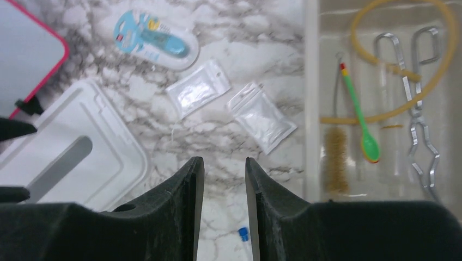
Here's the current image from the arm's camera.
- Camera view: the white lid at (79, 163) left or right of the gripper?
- left
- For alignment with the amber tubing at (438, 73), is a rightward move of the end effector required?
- yes
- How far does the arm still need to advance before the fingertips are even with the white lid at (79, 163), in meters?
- 0.132 meters
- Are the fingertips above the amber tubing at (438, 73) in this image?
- no
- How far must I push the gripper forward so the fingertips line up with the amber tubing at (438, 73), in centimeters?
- 17.1 centimeters
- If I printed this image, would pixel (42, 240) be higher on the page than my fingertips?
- no
